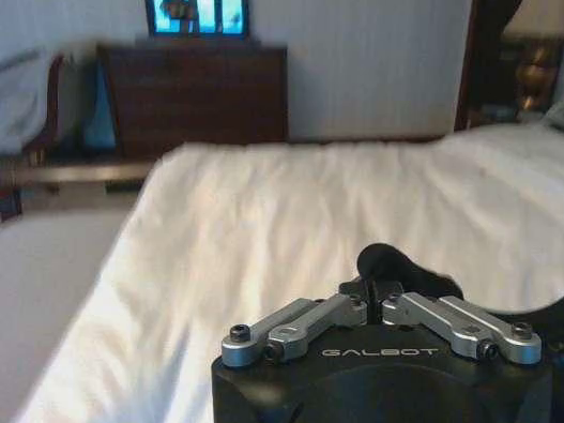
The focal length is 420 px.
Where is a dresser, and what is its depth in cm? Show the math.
Pixel: (179, 92)
Edge pixels: (110, 104), (286, 85)
Apparent size = sqrt((286 - 110)^2 + (104 - 85)^2) = 177 px
Actual size ≈ 111.8 cm
Depth = focal length * actual size / apparent size = 420 * 111.8 / 177 = 265.3 cm
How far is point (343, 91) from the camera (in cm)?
347.0
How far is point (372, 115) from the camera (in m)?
3.607
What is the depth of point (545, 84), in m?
2.353
